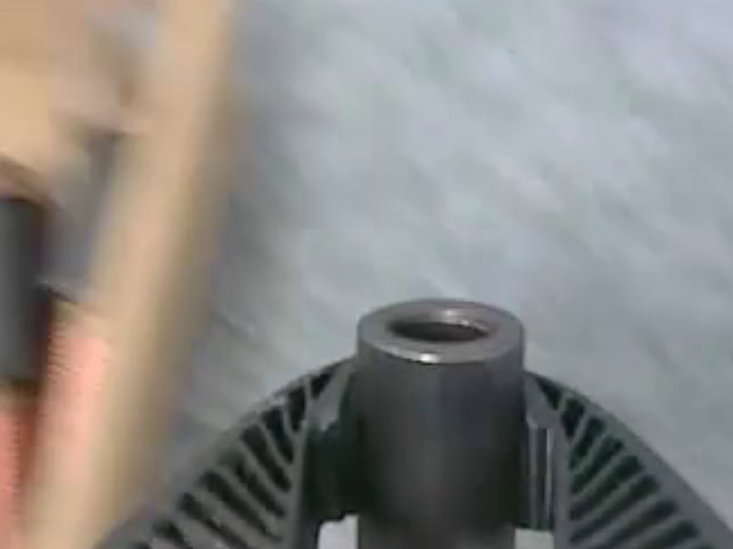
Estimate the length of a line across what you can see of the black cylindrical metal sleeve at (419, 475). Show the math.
Real size ≈ 1.8 cm
Endpoints: (359, 475), (518, 475)
Size in the image = 518 − 359 = 159 px
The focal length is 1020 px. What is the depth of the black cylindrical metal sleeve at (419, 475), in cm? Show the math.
Depth = focal length × real size / size in the image = 1020 × 1.8 / 159 = 11.5 cm
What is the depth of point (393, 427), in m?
0.11
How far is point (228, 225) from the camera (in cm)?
22.4
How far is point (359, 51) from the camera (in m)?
0.25
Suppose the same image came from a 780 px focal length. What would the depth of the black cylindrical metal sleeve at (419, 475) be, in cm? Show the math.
Depth = focal length × real size / size in the image = 780 × 1.8 / 159 = 8.8 cm
